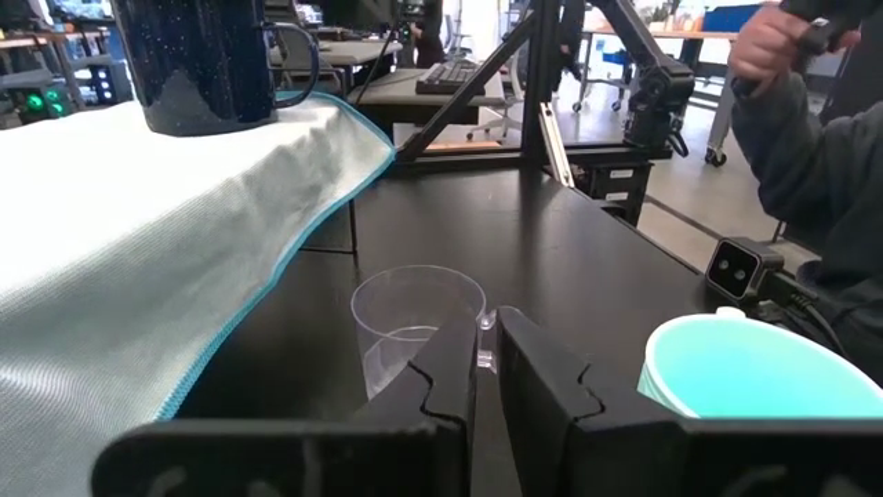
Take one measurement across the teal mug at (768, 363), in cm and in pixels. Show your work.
Real span ≈ 8.7 cm
Edges: (643, 363), (849, 363)
Span in the image = 849 − 643 = 206 px
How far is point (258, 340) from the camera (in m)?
0.34
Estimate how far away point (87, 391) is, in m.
0.16
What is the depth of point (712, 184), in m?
3.59
